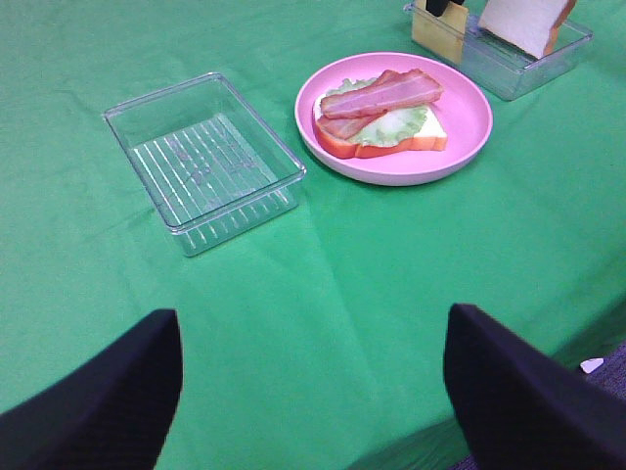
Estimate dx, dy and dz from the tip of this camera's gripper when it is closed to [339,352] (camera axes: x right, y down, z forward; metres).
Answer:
(0.022, 0.077, 0.255)

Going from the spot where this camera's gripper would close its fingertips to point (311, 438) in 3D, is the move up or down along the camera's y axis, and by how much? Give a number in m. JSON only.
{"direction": "down", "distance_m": 0.124}

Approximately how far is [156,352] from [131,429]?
1.6cm

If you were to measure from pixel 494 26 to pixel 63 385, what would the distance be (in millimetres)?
704

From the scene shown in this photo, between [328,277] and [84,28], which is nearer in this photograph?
[328,277]

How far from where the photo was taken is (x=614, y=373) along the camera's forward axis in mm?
1086

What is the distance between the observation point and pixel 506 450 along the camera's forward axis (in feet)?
0.30

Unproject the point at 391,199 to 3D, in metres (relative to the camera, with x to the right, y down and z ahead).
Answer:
(0.080, -0.014, 0.479)

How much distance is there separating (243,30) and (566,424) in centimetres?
70.0

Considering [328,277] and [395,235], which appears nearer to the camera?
[328,277]

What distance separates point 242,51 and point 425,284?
418 mm

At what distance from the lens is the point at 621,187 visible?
0.49 metres

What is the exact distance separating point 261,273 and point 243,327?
53 mm

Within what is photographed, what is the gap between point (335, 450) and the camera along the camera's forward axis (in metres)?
0.33

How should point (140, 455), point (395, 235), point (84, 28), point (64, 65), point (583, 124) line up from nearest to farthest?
point (140, 455) < point (395, 235) < point (583, 124) < point (64, 65) < point (84, 28)

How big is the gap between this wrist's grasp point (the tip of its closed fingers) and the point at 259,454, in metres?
0.25

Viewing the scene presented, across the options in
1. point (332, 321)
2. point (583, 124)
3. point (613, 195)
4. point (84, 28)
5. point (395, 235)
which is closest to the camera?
point (332, 321)

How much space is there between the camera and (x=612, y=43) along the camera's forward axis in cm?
65.7

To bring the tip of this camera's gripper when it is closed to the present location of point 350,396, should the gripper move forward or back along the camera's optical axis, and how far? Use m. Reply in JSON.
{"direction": "forward", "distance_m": 0.234}

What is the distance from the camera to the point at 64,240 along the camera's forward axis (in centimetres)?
45.1

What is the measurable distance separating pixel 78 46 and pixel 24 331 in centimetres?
43.5

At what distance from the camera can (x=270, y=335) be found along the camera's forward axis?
38.6cm

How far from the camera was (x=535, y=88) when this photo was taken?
59.3cm

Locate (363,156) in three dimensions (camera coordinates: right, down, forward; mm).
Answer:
(55, -61, 511)

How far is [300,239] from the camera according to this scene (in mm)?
448

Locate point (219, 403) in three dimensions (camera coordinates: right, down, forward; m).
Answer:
(-0.066, 0.138, 0.352)
